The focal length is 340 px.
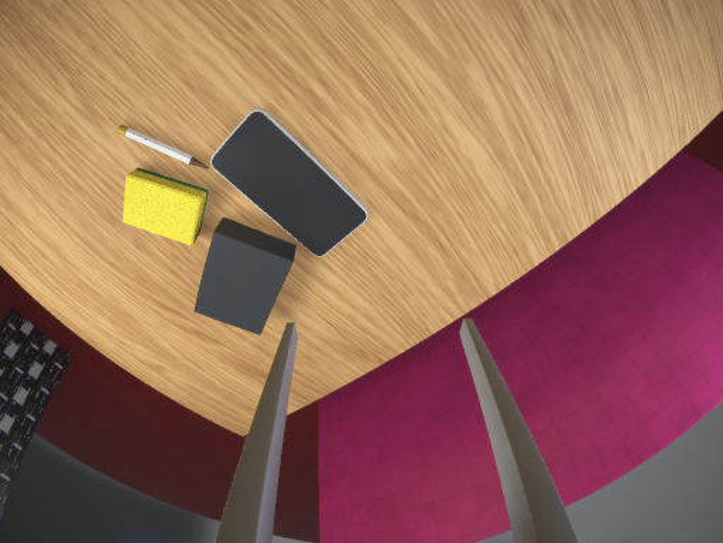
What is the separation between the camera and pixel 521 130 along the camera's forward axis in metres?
0.302

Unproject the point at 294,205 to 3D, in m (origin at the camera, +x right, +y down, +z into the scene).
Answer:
(-0.067, -0.066, 0.327)

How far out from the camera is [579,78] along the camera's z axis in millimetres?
266

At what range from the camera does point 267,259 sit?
0.329 meters

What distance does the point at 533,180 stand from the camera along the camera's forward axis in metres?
0.335

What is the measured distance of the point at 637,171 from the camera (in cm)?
32.9

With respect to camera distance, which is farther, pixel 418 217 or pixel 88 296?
pixel 88 296

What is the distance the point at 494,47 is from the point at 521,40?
0.032 m

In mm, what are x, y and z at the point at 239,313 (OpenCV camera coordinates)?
(-140, 48, 366)

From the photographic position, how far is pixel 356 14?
0.765 feet

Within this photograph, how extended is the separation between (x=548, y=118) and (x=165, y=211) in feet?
1.349

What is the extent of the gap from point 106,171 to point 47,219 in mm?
141

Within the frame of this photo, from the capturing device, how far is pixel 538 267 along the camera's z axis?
675 millimetres

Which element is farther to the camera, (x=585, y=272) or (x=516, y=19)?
(x=585, y=272)

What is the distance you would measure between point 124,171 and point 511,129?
41.3 centimetres

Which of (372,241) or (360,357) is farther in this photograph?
(360,357)

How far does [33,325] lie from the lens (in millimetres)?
1306
